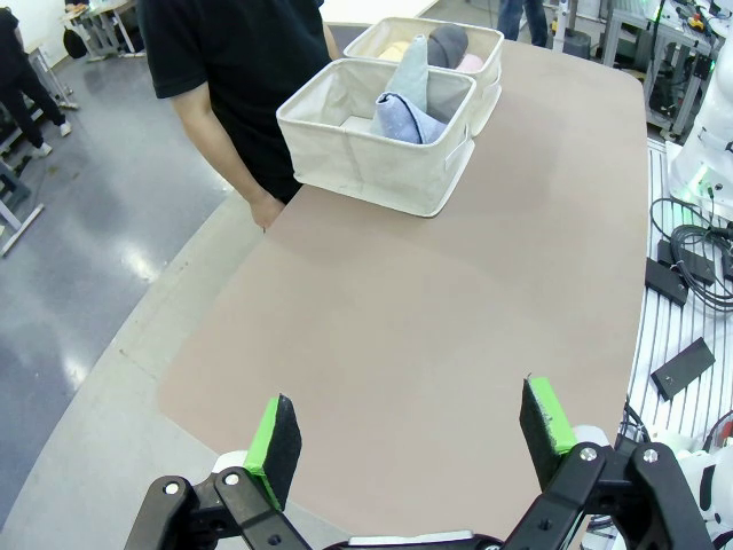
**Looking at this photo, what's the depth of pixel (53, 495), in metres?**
1.227 metres

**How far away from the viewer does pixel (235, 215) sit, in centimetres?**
196.7 centimetres

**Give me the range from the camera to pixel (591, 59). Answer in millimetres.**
2292 millimetres

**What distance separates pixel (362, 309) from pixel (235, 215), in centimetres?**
157.3 centimetres

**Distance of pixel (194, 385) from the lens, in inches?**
21.0 inches

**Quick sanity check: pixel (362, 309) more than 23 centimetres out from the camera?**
yes

